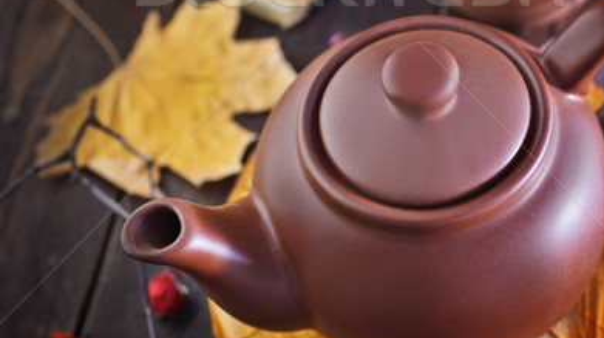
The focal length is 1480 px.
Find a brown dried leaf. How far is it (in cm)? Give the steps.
Position in the image: (178, 99)
Edges: (39, 158), (277, 43)
Size in pixels = sqrt((277 - 39)^2 + (158 - 43)^2) = 264 px
True size ≈ 11.7 cm
Distance = focal length * true size / size in pixels = 1480 * 11.7 / 264 = 65.6 cm
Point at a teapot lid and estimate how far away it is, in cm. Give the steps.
Position in the image: (424, 118)
Edges: (320, 135), (530, 101)
Size in pixels = sqrt((530 - 320)^2 + (135 - 101)^2) = 213 px
True size ≈ 7.1 cm
Distance = focal length * true size / size in pixels = 1480 * 7.1 / 213 = 49.3 cm
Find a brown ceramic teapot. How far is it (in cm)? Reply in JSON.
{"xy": [428, 190], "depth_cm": 48.9}
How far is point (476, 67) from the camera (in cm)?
51.2
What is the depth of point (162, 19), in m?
0.696
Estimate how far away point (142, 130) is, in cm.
65.0
